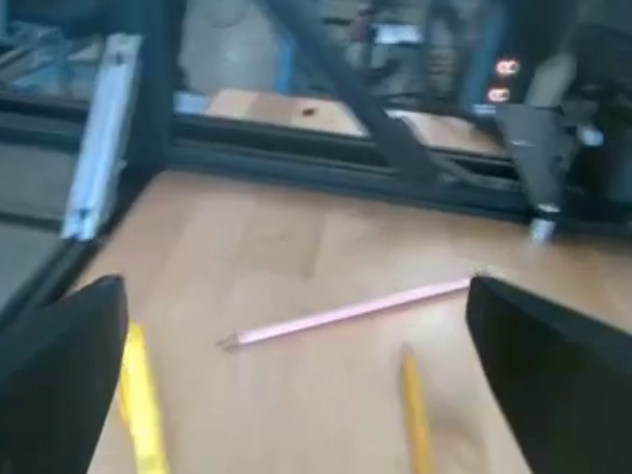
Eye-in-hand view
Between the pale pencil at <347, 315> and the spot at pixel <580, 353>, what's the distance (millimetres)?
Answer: 249 millimetres
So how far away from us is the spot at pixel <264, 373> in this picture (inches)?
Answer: 11.3 inches
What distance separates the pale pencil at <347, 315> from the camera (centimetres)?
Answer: 32.8 centimetres
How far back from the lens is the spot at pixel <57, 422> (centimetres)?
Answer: 7.5 centimetres
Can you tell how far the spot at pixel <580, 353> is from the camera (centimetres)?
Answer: 8.2 centimetres
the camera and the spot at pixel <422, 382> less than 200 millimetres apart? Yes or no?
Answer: no
